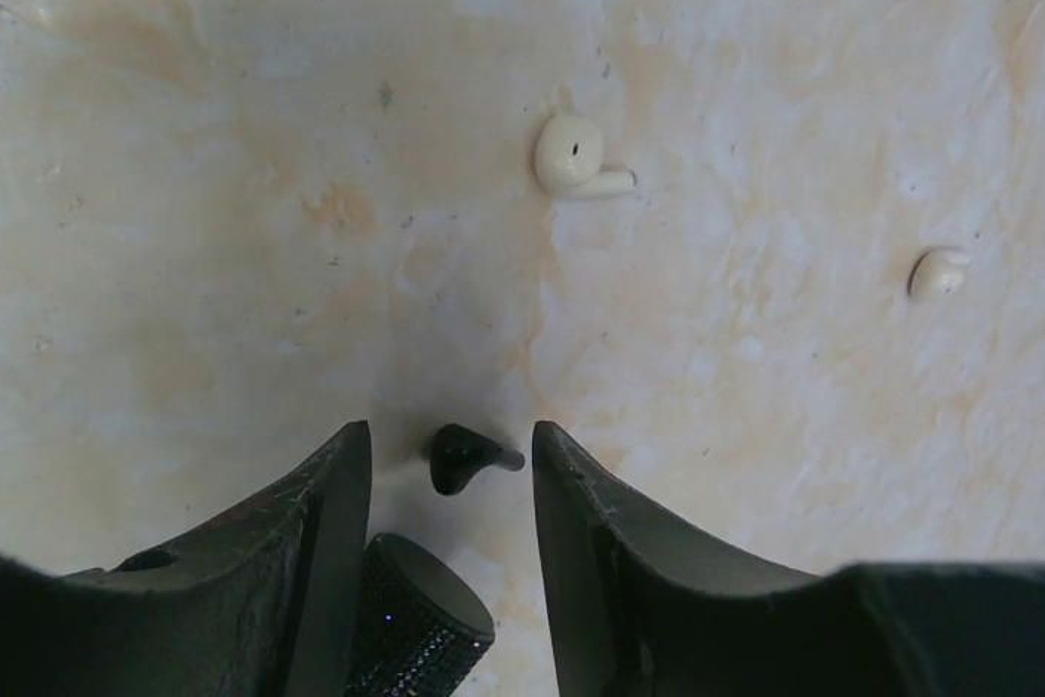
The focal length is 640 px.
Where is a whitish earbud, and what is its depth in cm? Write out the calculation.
Pixel: (937, 278)
Edges: (930, 297), (948, 248)
Size in the image = sqrt((948 - 930)^2 + (297 - 248)^2) = 52 px
Actual size ≈ 2.0 cm
Depth = focal length * actual size / size in the image = 640 * 2.0 / 52 = 24.6 cm
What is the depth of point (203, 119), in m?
0.119
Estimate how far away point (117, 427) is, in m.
0.132
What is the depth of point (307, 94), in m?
0.125
